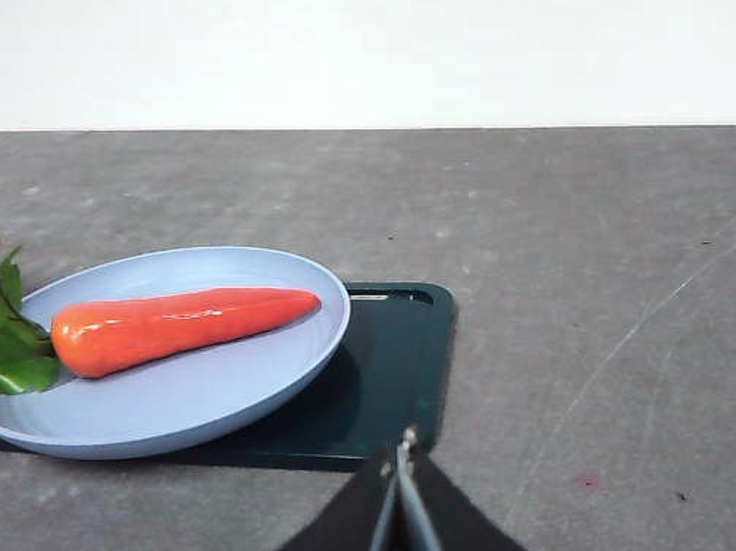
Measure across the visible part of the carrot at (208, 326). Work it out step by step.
Actual size ≈ 12.7 cm
Endpoints: (54, 343), (299, 317)
Size in the image = √((299 − 54)² + (343 − 317)²) = 246 px
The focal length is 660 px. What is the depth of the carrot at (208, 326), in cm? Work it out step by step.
Distance from the camera = focal length × actual size ÷ size in the image = 660 × 12.7 ÷ 246 = 34.1 cm
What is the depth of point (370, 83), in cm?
73.3
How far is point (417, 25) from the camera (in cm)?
69.3
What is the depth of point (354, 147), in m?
0.706
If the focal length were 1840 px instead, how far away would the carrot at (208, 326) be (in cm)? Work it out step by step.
Distance from the camera = focal length × actual size ÷ size in the image = 1840 × 12.7 ÷ 246 = 95.0 cm
